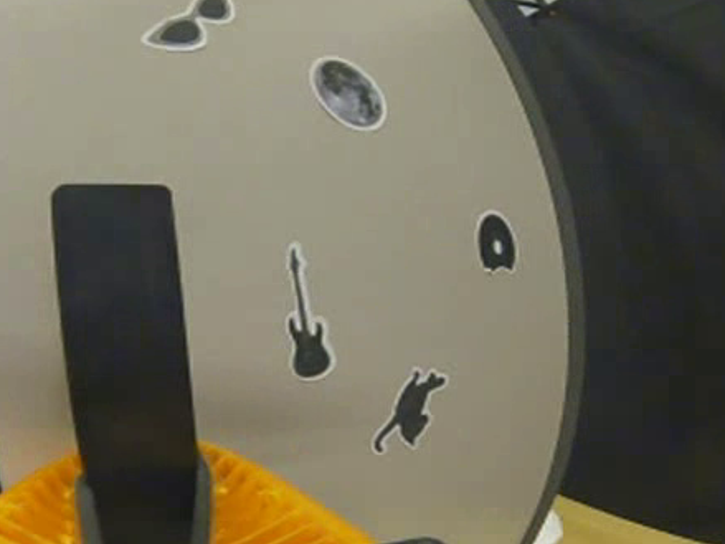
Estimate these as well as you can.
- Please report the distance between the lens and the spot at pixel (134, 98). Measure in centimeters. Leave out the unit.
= 14.1
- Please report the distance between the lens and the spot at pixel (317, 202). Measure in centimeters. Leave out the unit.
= 18.0
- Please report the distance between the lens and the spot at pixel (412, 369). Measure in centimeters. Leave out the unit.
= 20.2
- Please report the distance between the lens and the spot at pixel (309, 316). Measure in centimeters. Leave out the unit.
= 17.3
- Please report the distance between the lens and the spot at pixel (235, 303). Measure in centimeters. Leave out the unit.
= 15.5
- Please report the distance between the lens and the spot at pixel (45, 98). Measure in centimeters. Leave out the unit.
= 12.2
